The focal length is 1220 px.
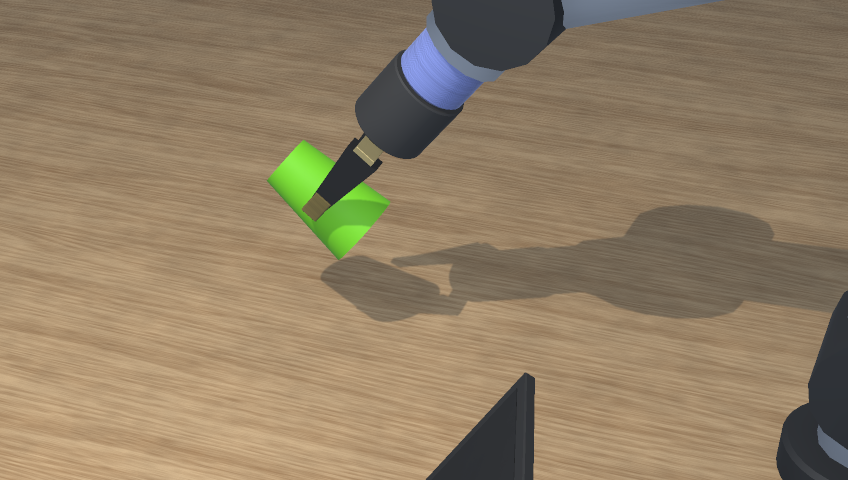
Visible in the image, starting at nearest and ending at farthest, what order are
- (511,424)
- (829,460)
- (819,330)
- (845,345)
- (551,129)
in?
(511,424), (845,345), (829,460), (819,330), (551,129)

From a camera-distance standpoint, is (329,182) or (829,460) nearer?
(829,460)

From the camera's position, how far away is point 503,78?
5.663 feet

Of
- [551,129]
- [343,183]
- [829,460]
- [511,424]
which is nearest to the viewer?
[511,424]

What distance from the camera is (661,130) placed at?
1586 millimetres

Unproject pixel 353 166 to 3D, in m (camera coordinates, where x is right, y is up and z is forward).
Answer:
(-0.059, 0.062, 1.027)

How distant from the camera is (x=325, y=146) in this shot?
1522 millimetres

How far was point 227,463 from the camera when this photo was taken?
100.2cm

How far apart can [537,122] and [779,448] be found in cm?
69.2

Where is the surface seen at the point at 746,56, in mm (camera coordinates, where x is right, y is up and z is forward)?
(480, 273, 1822)

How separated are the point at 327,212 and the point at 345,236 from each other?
0.087 feet

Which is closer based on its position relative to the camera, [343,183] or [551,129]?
[343,183]

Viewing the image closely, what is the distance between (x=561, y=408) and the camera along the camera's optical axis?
107.5 centimetres

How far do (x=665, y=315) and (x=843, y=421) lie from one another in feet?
0.986

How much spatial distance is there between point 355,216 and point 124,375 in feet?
0.832

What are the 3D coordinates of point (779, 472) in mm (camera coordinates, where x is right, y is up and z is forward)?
(290, -190, 1000)

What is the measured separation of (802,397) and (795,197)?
397 mm

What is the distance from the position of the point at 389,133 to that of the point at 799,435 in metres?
0.416

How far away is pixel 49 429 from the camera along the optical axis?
3.392 ft

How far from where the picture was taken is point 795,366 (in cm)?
113.8

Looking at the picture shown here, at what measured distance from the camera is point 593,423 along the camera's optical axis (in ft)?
3.471

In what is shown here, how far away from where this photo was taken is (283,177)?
3.574 feet
